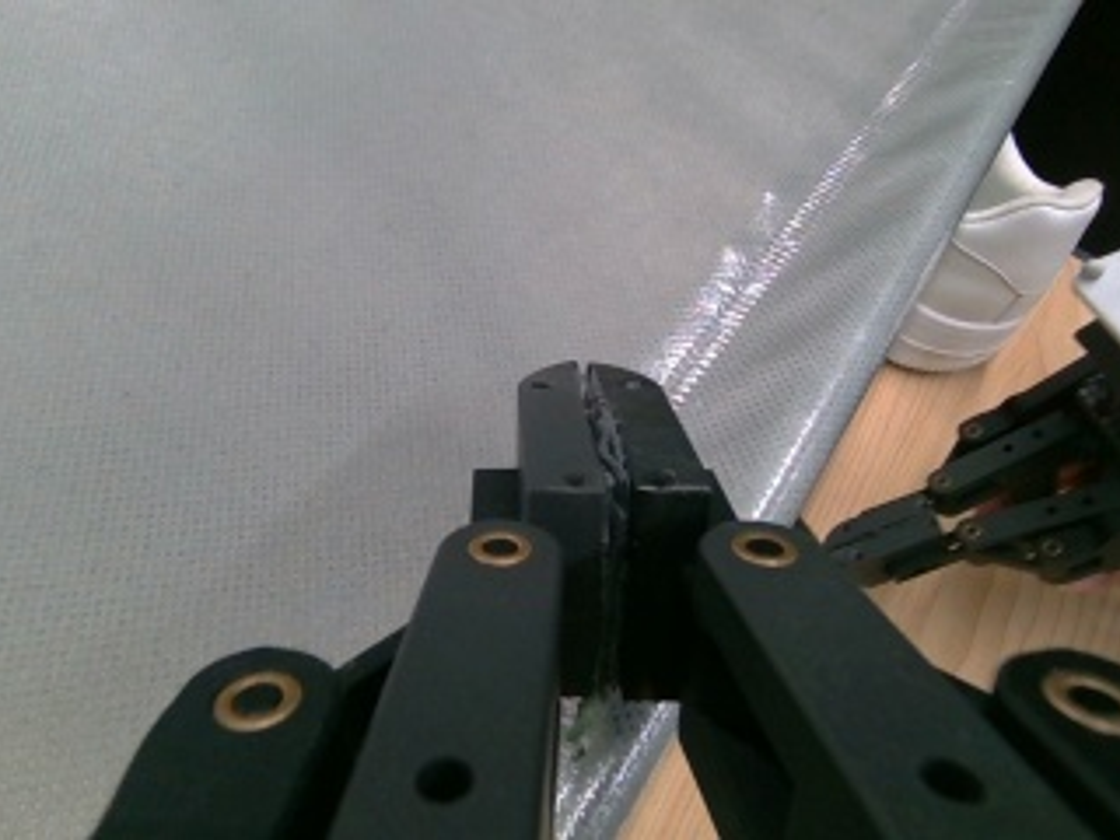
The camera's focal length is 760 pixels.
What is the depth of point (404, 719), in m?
0.054
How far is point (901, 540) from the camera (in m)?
0.265
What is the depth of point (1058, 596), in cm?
33.5
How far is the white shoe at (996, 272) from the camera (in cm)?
33.5
